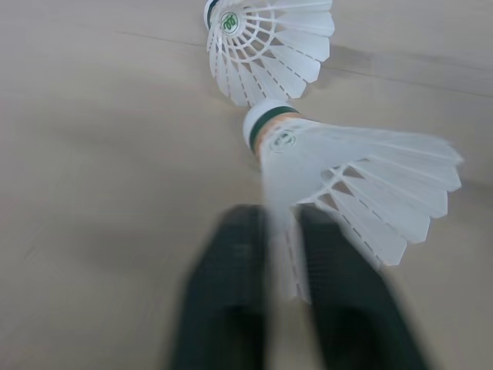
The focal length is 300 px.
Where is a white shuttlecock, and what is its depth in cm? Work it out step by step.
Location: (267, 45)
Endpoints: (209, 53), (329, 53)
Size in the image = 329 − 209 = 120 px
Physical size ≈ 6.8 cm
Depth = focal length × physical size / size in the image = 300 × 6.8 / 120 = 17.0 cm
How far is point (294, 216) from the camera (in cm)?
9.1
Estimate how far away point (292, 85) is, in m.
0.174
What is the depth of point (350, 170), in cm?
11.6
